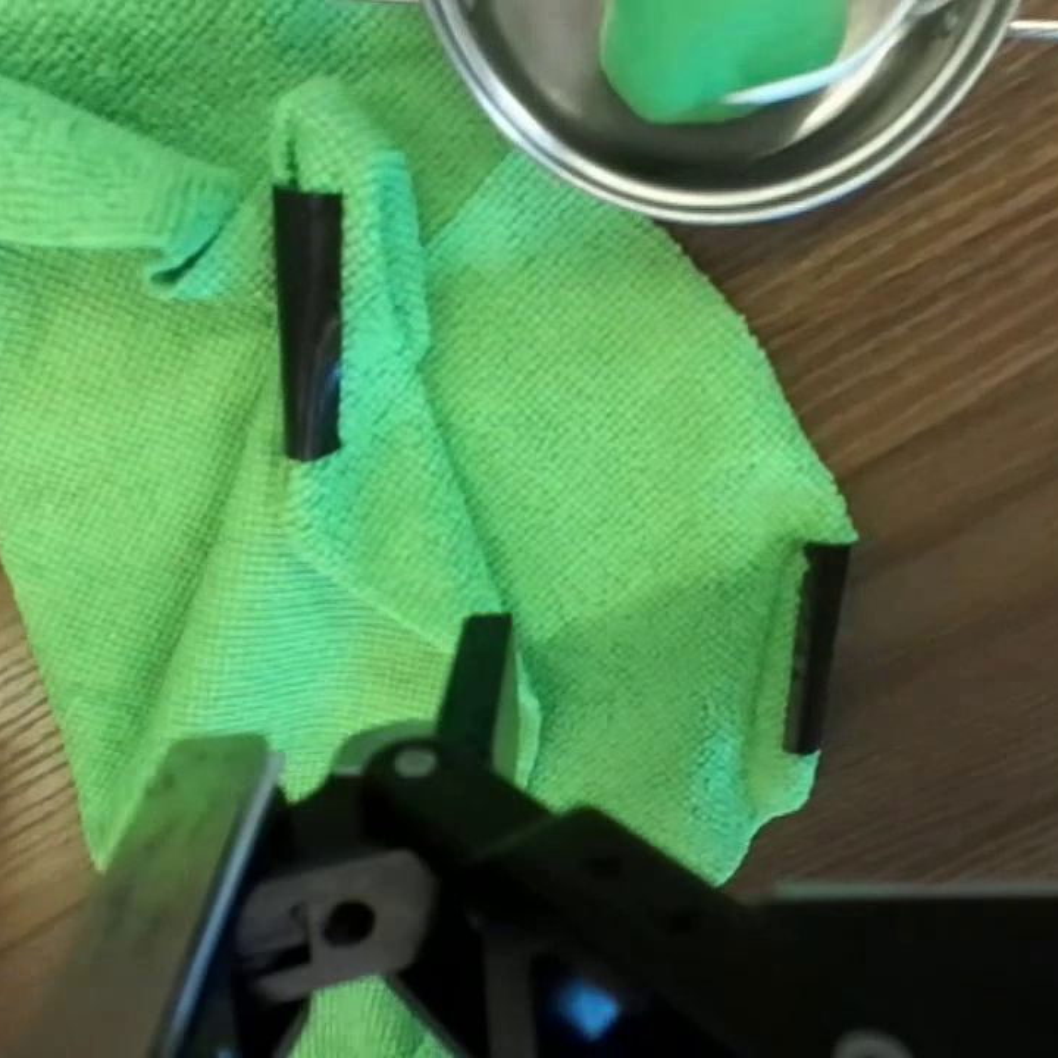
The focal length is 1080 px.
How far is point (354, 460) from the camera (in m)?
0.210
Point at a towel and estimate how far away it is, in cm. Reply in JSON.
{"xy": [575, 482], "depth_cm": 22.7}
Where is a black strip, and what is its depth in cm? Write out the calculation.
Location: (307, 215)
Opposite edges: (308, 194), (308, 460)
Size in the image = 460 − 194 = 266 px
True size ≈ 4.8 cm
Depth = focal length × true size ÷ size in the image = 1080 × 4.8 ÷ 266 = 19.5 cm
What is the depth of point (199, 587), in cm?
23.2
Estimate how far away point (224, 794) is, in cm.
10.5
